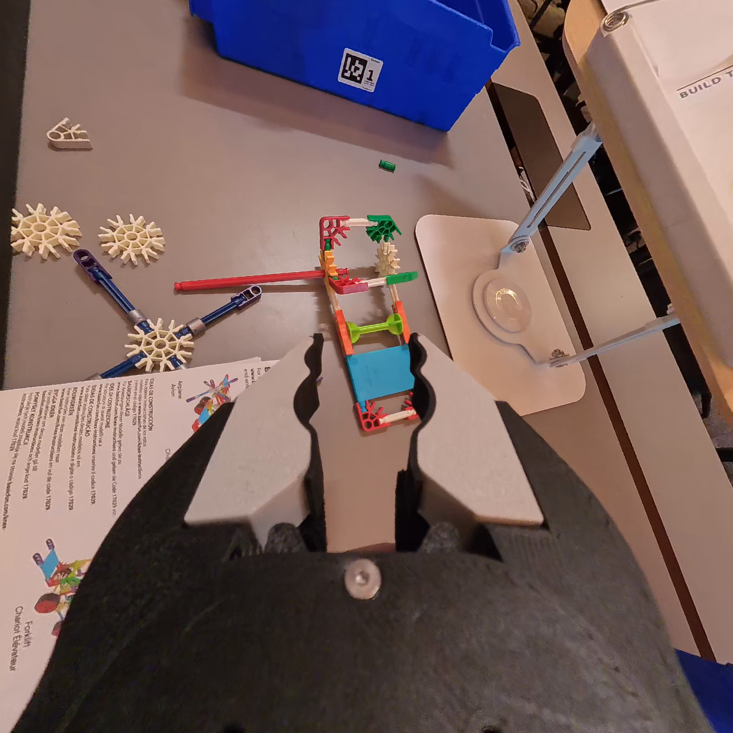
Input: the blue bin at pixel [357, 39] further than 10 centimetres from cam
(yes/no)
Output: Yes
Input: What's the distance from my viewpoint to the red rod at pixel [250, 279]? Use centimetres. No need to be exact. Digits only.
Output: 24
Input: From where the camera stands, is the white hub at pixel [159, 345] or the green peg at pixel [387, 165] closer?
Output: white hub
